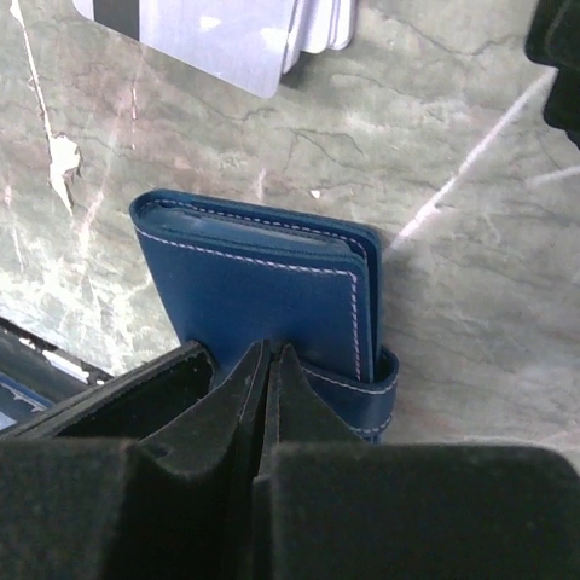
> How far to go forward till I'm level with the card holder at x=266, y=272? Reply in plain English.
For the fingertips to be even with the card holder, the arm must advance 12 mm.
